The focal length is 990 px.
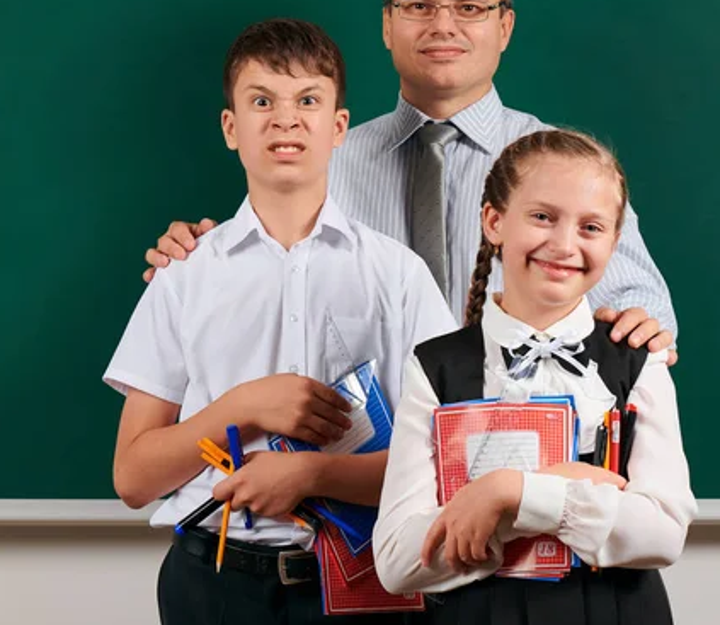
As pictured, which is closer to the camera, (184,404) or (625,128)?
(184,404)

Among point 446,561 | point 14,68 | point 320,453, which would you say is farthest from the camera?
point 14,68

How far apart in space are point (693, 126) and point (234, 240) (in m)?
1.04

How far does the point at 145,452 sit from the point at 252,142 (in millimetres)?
489

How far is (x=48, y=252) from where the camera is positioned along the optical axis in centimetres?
202

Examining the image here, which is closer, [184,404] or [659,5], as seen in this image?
[184,404]

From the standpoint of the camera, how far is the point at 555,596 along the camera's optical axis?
3.97ft

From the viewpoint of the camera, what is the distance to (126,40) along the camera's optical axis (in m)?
2.00

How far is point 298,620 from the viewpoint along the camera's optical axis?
1431 mm

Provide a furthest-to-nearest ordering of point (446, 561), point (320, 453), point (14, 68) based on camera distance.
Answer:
point (14, 68)
point (320, 453)
point (446, 561)

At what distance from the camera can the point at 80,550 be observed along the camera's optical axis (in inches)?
82.9

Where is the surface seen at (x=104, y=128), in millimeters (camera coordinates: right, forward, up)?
(-522, 2009, 376)

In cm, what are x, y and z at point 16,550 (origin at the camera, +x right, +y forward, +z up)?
(-73, 210, -50)

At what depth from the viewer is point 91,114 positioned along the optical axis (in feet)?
6.59

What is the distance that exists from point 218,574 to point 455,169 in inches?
31.8

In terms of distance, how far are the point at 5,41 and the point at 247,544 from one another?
1.18 metres

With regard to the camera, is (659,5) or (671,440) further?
(659,5)

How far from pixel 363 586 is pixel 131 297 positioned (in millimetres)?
897

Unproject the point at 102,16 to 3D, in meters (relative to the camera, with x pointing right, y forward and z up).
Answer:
(-0.53, 2.00, 0.61)

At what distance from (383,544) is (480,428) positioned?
0.19 m

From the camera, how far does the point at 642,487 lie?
1.20 m

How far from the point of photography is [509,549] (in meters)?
1.21

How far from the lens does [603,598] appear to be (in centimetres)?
122
